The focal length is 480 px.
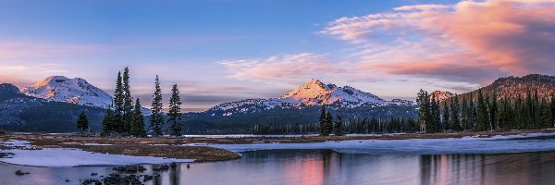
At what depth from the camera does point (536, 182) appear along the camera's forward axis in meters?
33.2

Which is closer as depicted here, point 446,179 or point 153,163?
point 446,179

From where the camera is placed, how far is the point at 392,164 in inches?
2025

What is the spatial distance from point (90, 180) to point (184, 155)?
1042 inches

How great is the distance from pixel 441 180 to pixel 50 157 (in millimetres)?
39870

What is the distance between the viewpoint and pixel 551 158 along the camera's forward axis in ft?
175

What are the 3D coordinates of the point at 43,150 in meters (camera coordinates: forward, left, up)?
(61.50, 30.11, -7.42)

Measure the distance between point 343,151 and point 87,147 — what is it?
39475 millimetres

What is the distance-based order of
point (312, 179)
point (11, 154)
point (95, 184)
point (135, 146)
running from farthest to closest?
point (135, 146)
point (11, 154)
point (312, 179)
point (95, 184)

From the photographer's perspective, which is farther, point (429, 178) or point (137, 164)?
point (137, 164)

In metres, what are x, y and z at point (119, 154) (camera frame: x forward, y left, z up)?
(59.19, 19.49, -7.60)

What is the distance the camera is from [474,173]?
4056cm

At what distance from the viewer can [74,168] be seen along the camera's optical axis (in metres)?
43.7

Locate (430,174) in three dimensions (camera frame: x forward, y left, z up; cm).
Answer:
(4122, -1318, -705)

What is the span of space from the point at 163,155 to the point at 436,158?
1314 inches

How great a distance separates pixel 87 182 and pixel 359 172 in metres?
22.9

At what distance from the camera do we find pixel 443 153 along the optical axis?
68562 millimetres

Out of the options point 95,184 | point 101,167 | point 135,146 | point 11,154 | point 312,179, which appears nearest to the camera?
point 95,184

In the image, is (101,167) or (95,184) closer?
(95,184)

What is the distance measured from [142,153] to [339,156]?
25.8 meters

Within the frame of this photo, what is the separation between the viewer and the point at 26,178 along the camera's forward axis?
3566 cm

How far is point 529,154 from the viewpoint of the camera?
59438mm

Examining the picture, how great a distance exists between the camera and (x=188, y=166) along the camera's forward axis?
47438mm
